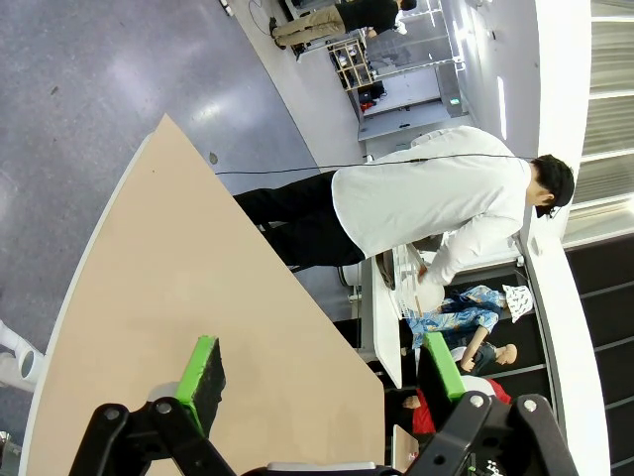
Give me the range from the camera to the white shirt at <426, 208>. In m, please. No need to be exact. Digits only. 1.16
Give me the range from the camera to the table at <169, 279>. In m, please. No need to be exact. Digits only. 0.36
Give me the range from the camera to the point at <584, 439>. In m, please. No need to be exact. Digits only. 3.15
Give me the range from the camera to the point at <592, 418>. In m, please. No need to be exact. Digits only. 3.22
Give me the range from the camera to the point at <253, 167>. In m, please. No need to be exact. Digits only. 2.39
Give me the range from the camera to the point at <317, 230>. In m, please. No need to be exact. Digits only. 1.26
